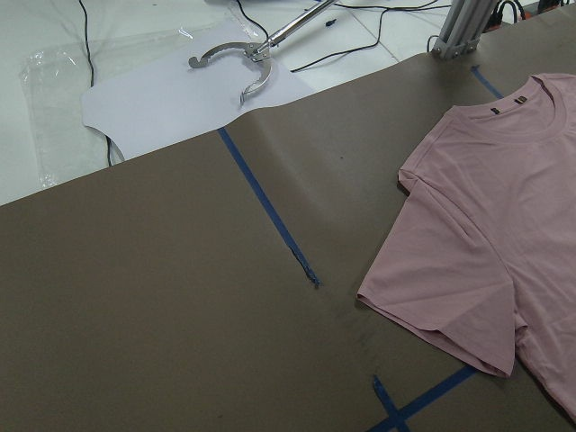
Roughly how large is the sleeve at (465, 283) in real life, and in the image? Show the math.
True span ~ 15.2 cm
Edges: (386, 241), (513, 309)
Span in pixels = sqrt((513 - 386)**2 + (309 - 241)**2) = 144 px
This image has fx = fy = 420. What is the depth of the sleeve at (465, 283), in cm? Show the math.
Distance from the camera = focal length * true span / span in pixels = 420 * 15.2 / 144 = 44.3 cm
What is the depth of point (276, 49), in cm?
80.8
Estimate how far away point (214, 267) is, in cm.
45.8
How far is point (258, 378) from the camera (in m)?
0.402
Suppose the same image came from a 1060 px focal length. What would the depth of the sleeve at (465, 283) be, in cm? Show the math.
Distance from the camera = focal length * true span / span in pixels = 1060 * 15.2 / 144 = 111.9 cm
